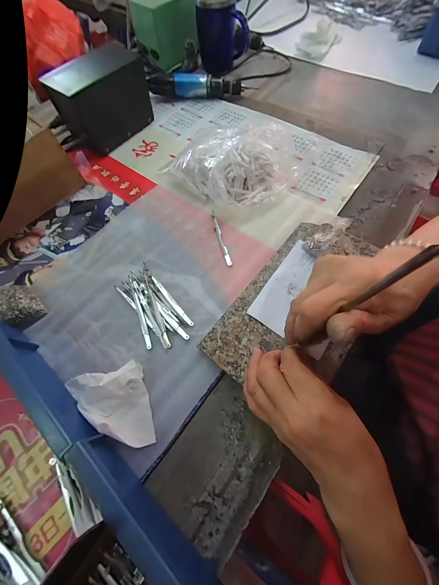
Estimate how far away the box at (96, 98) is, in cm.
41.6
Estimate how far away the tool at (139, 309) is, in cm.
29.0
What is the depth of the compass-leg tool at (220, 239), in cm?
33.6
